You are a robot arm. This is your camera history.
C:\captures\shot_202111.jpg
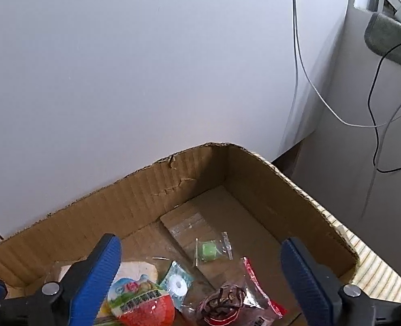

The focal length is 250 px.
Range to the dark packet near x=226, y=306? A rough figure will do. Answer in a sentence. The estimated depth of the dark packet near x=226, y=306 from the camera is 14 cm.
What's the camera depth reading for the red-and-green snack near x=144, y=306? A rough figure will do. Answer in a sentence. The scene depth at the red-and-green snack near x=144, y=306 is 13 cm.
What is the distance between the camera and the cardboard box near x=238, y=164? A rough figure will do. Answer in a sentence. Looking through the camera, the cardboard box near x=238, y=164 is about 24 cm away.
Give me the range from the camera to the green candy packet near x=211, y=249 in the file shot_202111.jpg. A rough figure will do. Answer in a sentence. The camera is separated from the green candy packet near x=211, y=249 in the file shot_202111.jpg by 20 cm.
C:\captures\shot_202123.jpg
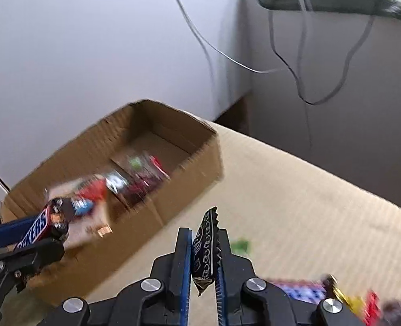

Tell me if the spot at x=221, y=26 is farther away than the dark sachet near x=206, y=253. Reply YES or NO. YES
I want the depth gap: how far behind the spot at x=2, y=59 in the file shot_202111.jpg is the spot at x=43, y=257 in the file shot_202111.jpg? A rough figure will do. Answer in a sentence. The depth of the spot at x=43, y=257 in the file shot_202111.jpg minus the depth of the spot at x=2, y=59 in the file shot_202111.jpg comes out to 6 cm.
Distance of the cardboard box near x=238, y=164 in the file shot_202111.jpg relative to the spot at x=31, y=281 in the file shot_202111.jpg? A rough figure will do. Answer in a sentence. The cardboard box near x=238, y=164 in the file shot_202111.jpg lies at a distance from the spot at x=31, y=281 in the file shot_202111.jpg of about 23 cm.
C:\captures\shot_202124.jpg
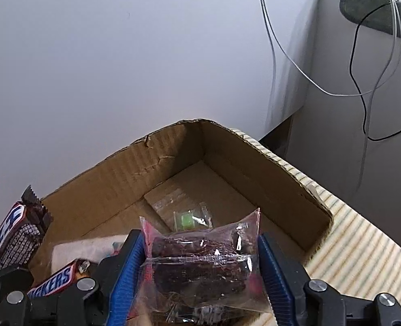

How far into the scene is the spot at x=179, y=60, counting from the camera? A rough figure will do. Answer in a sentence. The spot at x=179, y=60 is at a depth of 26 cm.
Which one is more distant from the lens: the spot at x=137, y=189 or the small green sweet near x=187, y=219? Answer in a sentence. Given the spot at x=137, y=189 and the small green sweet near x=187, y=219, the farther one from the lens is the spot at x=137, y=189.
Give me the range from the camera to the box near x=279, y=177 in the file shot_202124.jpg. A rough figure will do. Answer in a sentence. Relative to the camera, the box near x=279, y=177 in the file shot_202124.jpg sits at a depth of 19 cm.
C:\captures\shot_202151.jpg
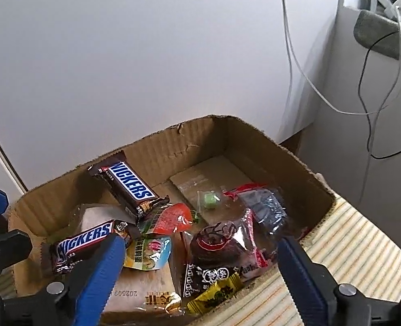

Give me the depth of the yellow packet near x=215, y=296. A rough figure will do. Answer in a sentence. The estimated depth of the yellow packet near x=215, y=296 from the camera is 17 cm.
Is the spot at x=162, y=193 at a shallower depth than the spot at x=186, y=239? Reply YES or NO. NO
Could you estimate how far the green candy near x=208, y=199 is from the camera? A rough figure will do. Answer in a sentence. The green candy near x=208, y=199 appears at a camera distance of 24 cm.
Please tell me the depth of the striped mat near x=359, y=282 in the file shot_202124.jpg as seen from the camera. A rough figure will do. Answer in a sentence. The camera sees the striped mat near x=359, y=282 in the file shot_202124.jpg at a depth of 17 cm.
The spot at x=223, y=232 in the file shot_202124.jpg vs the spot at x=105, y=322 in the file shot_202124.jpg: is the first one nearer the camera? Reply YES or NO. NO
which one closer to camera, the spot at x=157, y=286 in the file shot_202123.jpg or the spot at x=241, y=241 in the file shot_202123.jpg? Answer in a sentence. Out of the spot at x=157, y=286 in the file shot_202123.jpg and the spot at x=241, y=241 in the file shot_202123.jpg, closest to the camera is the spot at x=157, y=286 in the file shot_202123.jpg.
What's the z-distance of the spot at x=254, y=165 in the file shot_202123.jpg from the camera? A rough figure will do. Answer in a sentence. The spot at x=254, y=165 in the file shot_202123.jpg sits 30 cm from the camera.
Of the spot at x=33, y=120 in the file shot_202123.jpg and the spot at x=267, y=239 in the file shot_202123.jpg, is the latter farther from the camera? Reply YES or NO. NO
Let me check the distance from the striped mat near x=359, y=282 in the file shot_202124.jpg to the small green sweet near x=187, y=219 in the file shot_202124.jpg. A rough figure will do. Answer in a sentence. Going straight from the striped mat near x=359, y=282 in the file shot_202124.jpg to the small green sweet near x=187, y=219 in the file shot_202124.jpg covers 17 cm.
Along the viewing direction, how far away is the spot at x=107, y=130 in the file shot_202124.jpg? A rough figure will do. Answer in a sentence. The z-distance from the camera to the spot at x=107, y=130 in the file shot_202124.jpg is 25 cm.
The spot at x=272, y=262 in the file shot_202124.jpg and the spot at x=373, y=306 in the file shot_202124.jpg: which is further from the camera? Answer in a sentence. Given the spot at x=272, y=262 in the file shot_202124.jpg and the spot at x=373, y=306 in the file shot_202124.jpg, the farther one from the lens is the spot at x=272, y=262 in the file shot_202124.jpg.
